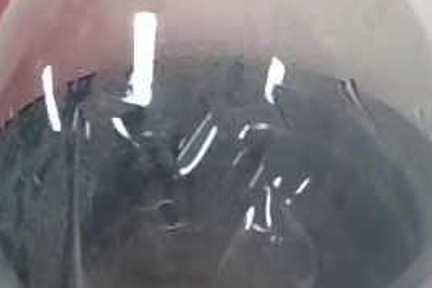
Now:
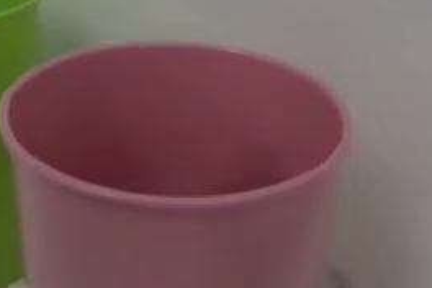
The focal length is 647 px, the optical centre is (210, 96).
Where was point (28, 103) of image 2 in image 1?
out of view
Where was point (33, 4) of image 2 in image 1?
out of view
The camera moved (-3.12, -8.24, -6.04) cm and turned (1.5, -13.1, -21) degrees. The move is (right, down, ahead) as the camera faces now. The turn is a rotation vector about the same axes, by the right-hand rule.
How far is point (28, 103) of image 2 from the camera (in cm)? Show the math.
In image 1: out of view, so can't triangulate
Estimated depth ≈ 31.8 cm
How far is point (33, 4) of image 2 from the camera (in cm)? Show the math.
In image 1: out of view, so can't triangulate
Estimated depth ≈ 43.8 cm
